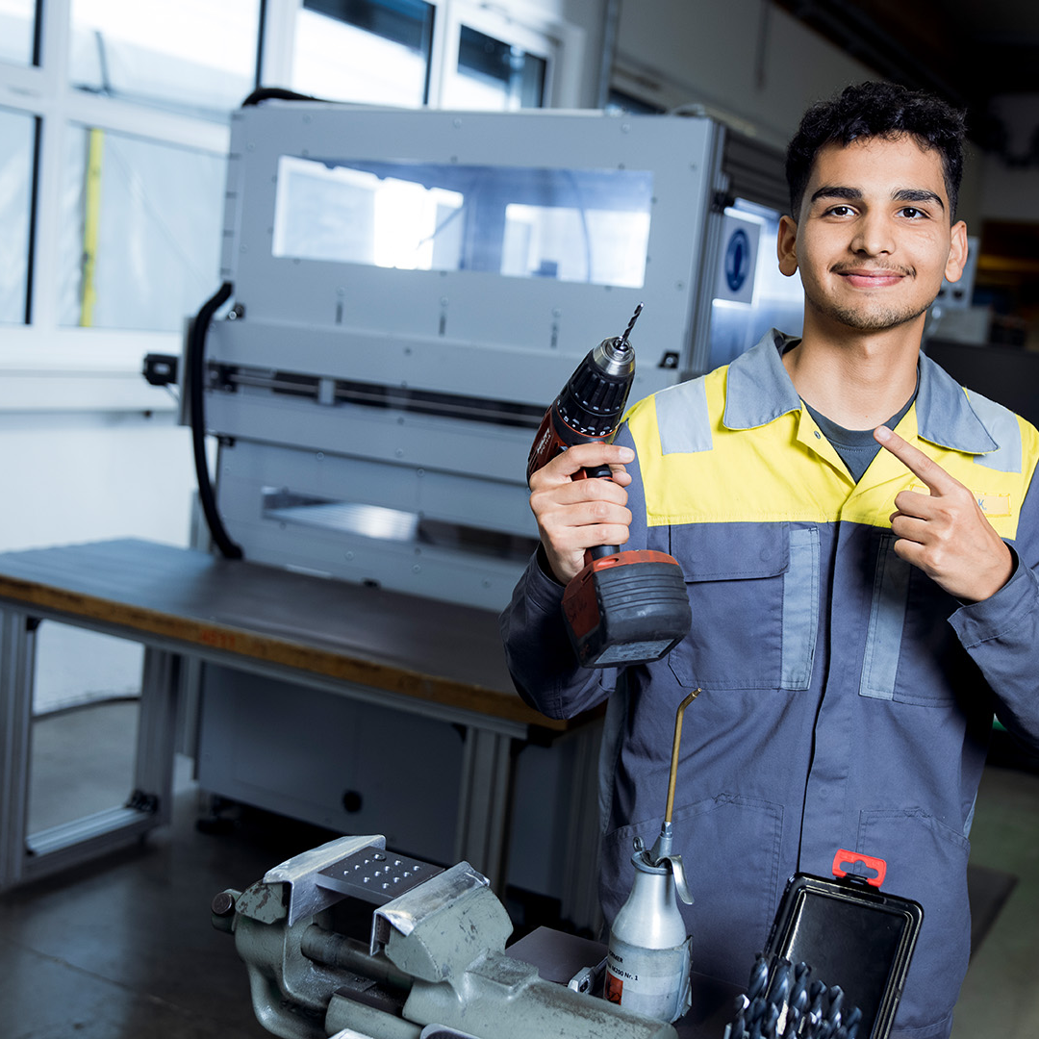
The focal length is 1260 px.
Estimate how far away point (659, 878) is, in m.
0.90
